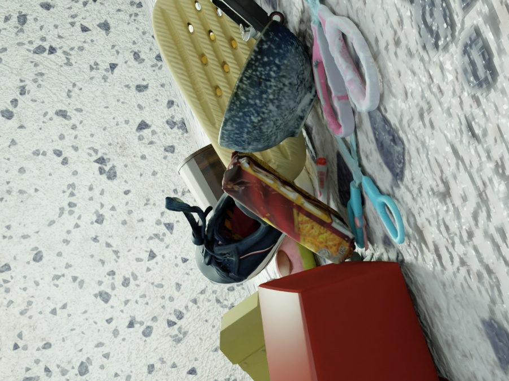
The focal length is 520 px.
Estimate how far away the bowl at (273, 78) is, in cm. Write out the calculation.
Edge pixels: (283, 24), (225, 148)
Physical size ≈ 11.7 cm
Apparent size = √((283 − 225)² + (148 − 24)²) = 137 px
Distance = focal length × physical size / apparent size = 520 × 11.7 / 137 = 44.4 cm
